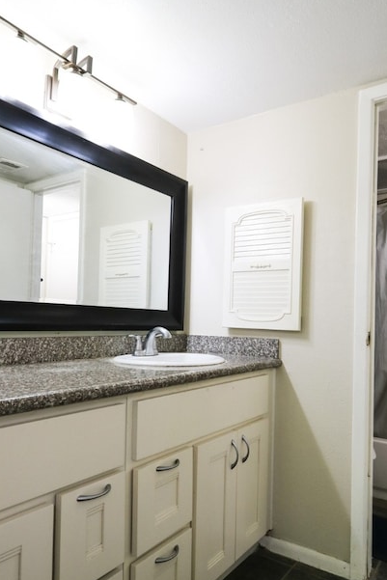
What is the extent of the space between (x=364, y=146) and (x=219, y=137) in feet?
2.35

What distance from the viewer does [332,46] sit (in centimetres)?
150

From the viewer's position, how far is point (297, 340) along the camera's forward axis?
1.79 metres

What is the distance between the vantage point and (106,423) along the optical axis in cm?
100

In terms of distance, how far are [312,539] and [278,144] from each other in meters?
1.77

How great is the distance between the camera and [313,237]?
5.89 ft

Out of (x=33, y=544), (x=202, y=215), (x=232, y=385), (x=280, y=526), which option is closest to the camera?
(x=33, y=544)

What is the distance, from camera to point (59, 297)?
1532 millimetres

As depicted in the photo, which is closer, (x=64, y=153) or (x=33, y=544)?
(x=33, y=544)

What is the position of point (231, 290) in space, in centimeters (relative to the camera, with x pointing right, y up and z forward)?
(18, -1, 193)

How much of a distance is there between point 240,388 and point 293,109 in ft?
4.16

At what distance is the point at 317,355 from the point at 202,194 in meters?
1.00

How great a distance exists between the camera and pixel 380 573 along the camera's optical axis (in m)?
1.61

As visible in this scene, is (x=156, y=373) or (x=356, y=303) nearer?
(x=156, y=373)

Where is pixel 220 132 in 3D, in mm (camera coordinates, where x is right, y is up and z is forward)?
(135, 785, 2093)

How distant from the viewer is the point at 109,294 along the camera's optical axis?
1741mm

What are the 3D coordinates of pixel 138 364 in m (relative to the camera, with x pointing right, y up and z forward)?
(-0.20, -0.27, 1.44)

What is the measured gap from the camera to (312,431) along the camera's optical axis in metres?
1.72

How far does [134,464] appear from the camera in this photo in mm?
1086

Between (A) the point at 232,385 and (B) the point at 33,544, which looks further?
(A) the point at 232,385

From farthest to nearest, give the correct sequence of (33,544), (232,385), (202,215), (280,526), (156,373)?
(202,215)
(280,526)
(232,385)
(156,373)
(33,544)

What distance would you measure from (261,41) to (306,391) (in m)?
1.37

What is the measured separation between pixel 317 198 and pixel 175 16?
0.88m
